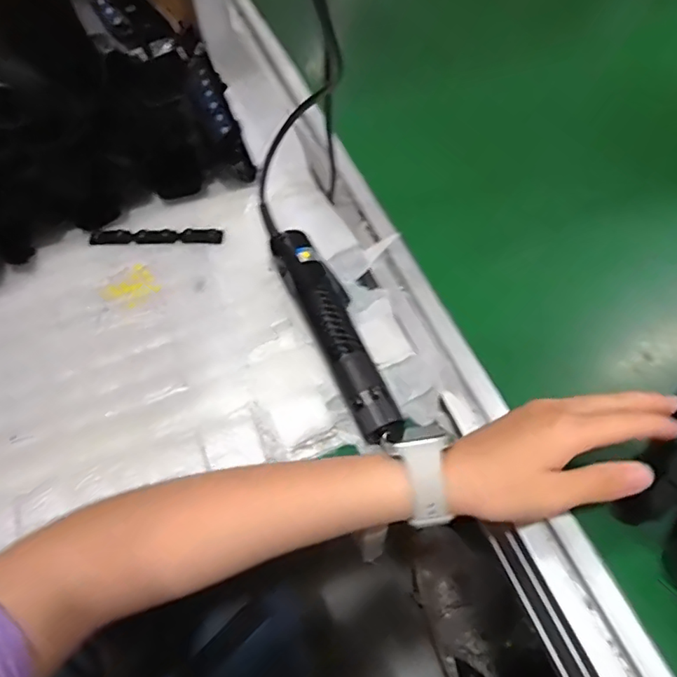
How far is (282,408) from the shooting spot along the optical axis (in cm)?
42.6

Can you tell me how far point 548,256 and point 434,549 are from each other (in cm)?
50.6

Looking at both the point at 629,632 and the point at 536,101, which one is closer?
the point at 629,632

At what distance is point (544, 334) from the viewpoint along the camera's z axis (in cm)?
71.4

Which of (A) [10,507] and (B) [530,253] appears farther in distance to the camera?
(B) [530,253]

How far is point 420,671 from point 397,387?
0.816 meters

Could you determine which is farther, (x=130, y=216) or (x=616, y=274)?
(x=616, y=274)

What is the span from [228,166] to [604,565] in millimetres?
466

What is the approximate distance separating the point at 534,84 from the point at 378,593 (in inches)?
35.49

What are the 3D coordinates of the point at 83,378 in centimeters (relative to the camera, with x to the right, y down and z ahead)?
(-20.5, 3.2, 44.0)

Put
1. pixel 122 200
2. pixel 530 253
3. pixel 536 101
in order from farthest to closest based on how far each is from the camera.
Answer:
pixel 530 253, pixel 536 101, pixel 122 200

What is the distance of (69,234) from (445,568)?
730 millimetres

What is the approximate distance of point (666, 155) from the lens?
63.0 cm

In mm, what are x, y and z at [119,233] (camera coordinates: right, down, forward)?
(-206, -99, 516)

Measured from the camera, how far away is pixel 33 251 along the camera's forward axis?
0.511m

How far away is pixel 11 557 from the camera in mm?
290

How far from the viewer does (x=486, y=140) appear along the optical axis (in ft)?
2.068

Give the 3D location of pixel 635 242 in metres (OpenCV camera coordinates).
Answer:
(0.361, -0.116, 0.665)

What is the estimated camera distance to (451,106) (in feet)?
1.982

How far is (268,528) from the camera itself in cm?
32.2

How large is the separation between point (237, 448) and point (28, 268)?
0.272 m

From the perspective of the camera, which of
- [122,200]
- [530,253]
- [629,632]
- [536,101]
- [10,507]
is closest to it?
[629,632]

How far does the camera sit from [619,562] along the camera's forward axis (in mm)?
371
